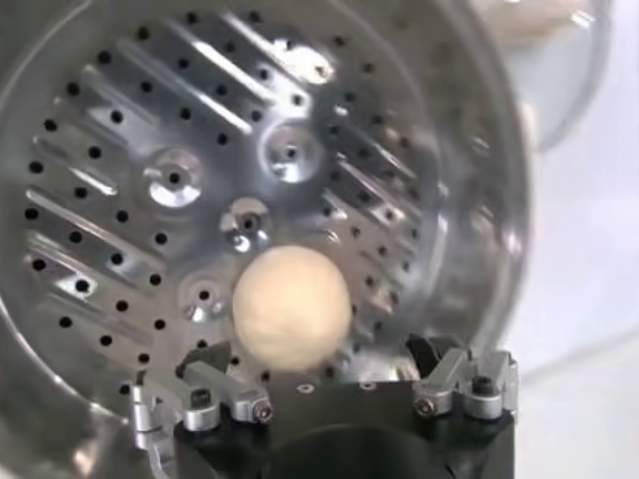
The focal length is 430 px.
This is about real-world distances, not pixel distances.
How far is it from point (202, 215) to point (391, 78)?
0.140 m

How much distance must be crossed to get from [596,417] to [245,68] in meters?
0.563

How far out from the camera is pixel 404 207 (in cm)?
29.1

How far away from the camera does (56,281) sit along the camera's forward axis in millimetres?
225

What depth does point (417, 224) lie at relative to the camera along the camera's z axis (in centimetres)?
29.0

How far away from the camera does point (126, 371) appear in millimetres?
247

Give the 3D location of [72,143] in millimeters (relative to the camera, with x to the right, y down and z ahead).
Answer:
(-130, -50, 219)

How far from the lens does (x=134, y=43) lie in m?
0.222

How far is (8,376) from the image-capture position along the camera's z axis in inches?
8.04

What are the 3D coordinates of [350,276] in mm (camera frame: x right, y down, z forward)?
(20, 25, 286)

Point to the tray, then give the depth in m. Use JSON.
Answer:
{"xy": [115, 197], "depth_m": 0.230}

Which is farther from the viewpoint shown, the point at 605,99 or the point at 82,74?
the point at 605,99

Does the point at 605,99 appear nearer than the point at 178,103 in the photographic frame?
No

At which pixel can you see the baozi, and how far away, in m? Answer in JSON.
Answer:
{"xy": [292, 309], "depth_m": 0.231}

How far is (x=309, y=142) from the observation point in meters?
0.264

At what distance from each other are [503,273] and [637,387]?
47.2 centimetres

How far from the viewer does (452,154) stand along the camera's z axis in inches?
10.45

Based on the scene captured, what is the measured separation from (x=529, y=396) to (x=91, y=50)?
58.8 centimetres
